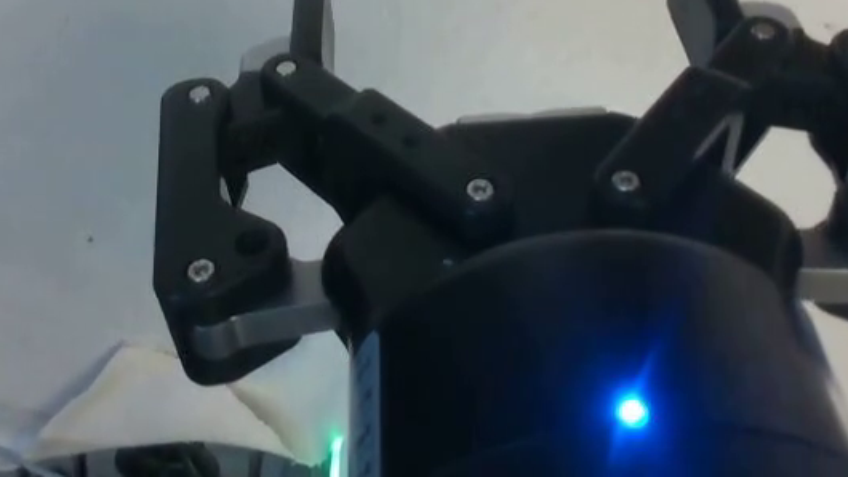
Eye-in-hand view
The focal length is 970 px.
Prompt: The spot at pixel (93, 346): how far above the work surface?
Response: Its height is 0.0 cm.

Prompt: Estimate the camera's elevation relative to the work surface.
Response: It's 36.8 cm up.

